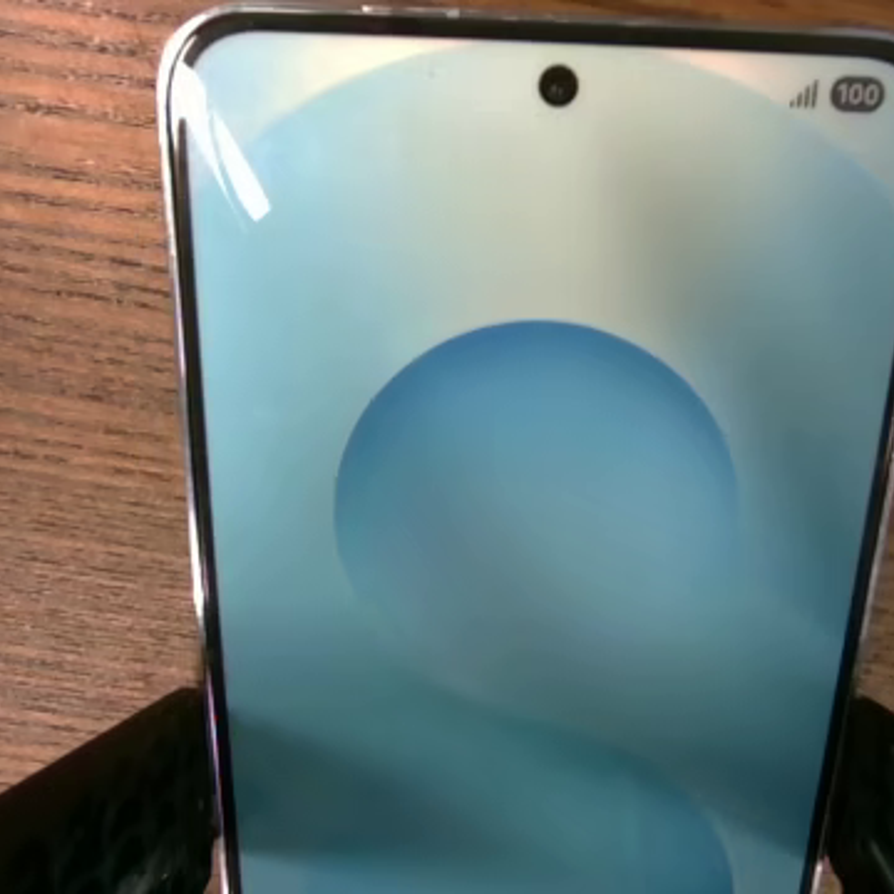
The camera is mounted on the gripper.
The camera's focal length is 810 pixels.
Operator: how to center the jaws on the phone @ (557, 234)? left or right, up or down, how much
Robot: Roughly 0.3 cm right and 5.7 cm up.
